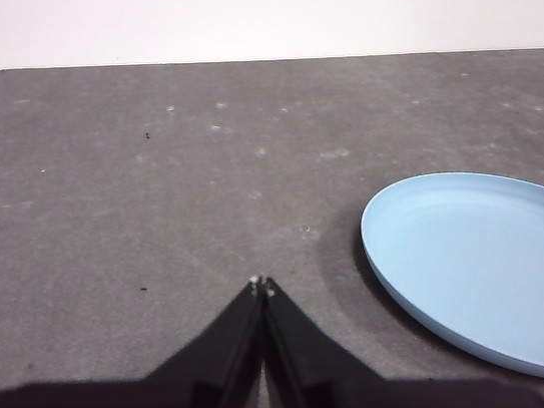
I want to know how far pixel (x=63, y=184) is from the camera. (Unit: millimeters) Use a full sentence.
Pixel (x=63, y=184) lies at roughly 396 mm from the camera.
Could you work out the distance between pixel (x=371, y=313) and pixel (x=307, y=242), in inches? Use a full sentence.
Going straight from pixel (x=371, y=313) to pixel (x=307, y=242) covers 3.1 in.
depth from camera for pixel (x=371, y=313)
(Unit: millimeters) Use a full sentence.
Pixel (x=371, y=313) lies at roughly 285 mm from the camera.
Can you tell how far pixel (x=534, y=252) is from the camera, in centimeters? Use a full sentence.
Measured from the camera, pixel (x=534, y=252) is 33.6 cm away.
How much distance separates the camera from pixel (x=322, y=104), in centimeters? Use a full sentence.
Pixel (x=322, y=104) has a depth from the camera of 59.1 cm.
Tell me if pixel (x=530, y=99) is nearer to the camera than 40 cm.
no
